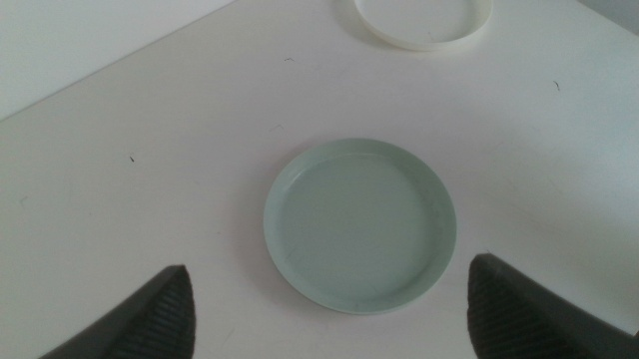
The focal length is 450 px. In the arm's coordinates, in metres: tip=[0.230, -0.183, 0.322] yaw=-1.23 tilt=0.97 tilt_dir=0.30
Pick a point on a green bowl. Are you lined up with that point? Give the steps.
Green bowl: at (360, 224)
Spot straight below the gripper: below the image
Offset right in the image ≈ 0.055 m
Offset up in the image ≈ 0.184 m
Image right, in the arm's axes = (cos(yaw), sin(yaw)) = (cos(-1.23), sin(-1.23)) = (0.334, -0.942)
Image up, in the arm's axes = (-sin(yaw), cos(yaw)) = (0.942, 0.334)
Move = offset right * image right + offset up * image up = 0.055 * (0.334, -0.942) + 0.184 * (0.942, 0.334) = (0.192, 0.010) m
Goal = tip + move = (0.230, -0.183) + (0.192, 0.010) = (0.422, -0.173) m
Distance to move = sqrt(0.192^2 + 0.010^2) = 0.192 m
Lined up (within 0.02 m)? 0.192 >= 0.02, so no
